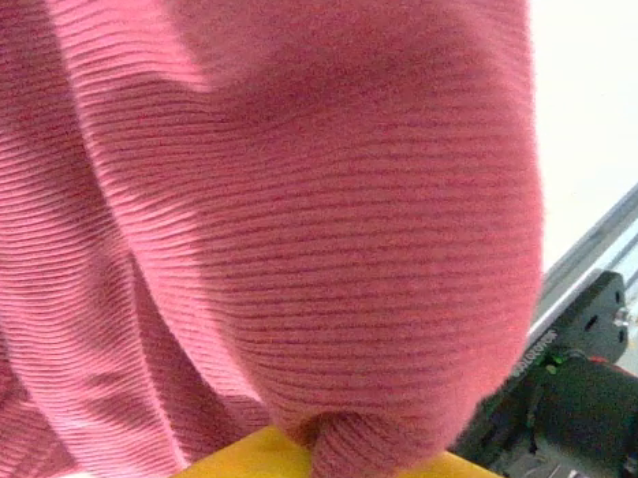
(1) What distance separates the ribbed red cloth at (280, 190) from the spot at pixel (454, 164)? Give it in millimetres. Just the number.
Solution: 24
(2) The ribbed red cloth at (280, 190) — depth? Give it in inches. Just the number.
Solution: 3.0
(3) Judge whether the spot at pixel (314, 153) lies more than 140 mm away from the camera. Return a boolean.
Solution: False
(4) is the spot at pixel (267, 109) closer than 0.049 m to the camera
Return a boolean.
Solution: False
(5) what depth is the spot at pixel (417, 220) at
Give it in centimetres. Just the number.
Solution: 6.9
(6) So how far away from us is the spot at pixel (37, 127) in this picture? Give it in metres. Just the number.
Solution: 0.118
